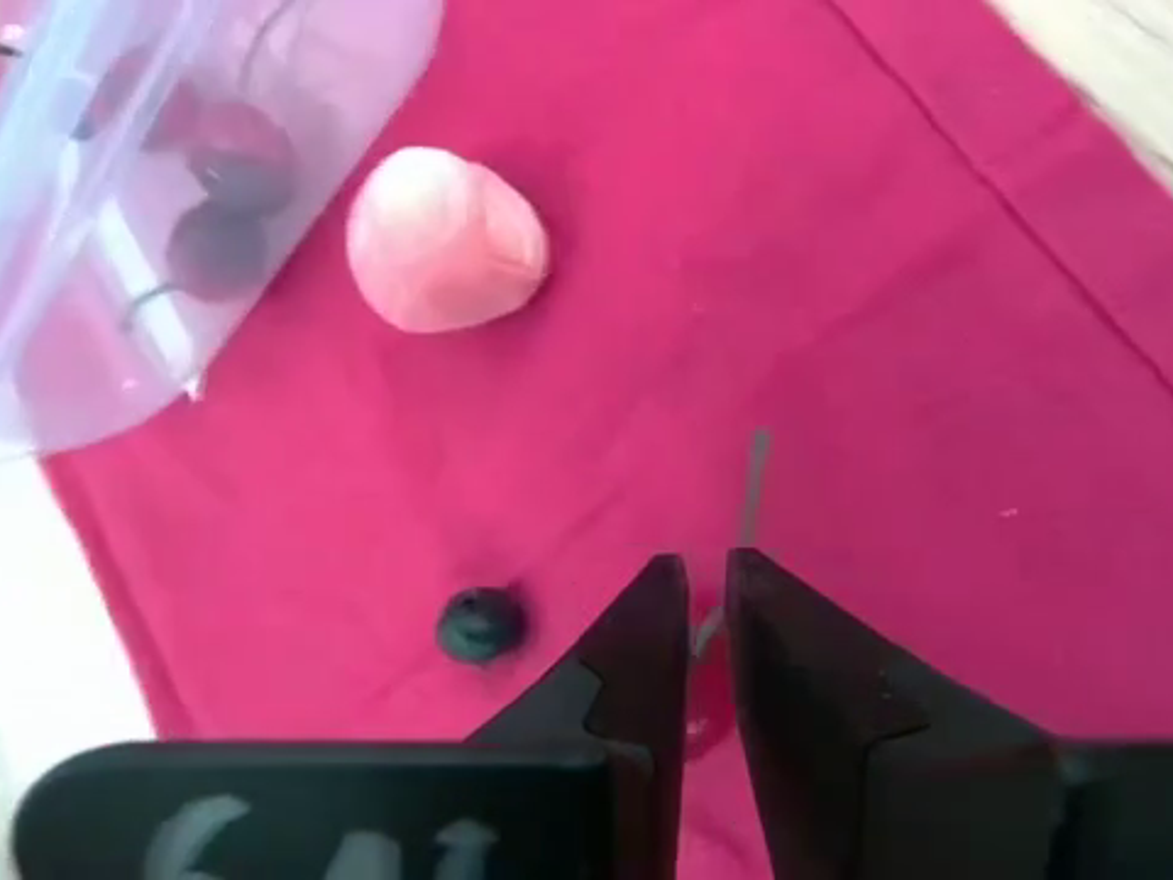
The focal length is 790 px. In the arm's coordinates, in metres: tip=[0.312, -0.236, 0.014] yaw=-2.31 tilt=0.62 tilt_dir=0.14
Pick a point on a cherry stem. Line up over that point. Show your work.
Cherry stem: pixel (753, 492)
Spot straight below the gripper: (746, 571)
Offset right in the picture ≈ 0.001 m
Offset up in the picture ≈ 0.012 m
Picture right, in the arm's axes = (cos(yaw), sin(yaw)) = (cos(-2.31), sin(-2.31)) = (-0.674, -0.739)
Picture up, in the arm's axes = (-sin(yaw), cos(yaw)) = (0.739, -0.674)
Move = offset right × picture right + offset up × picture up = 0.001 × (-0.674, -0.739) + 0.012 × (0.739, -0.674) = (0.008, -0.009) m
Goal = tip + move = (0.312, -0.236) + (0.008, -0.009) = (0.320, -0.245) m
Length of the move = √(0.008² + (-0.009)²) = 0.012 m
Lined up to begin with (within 0.02 m)? 0.012 < 0.02, so yes
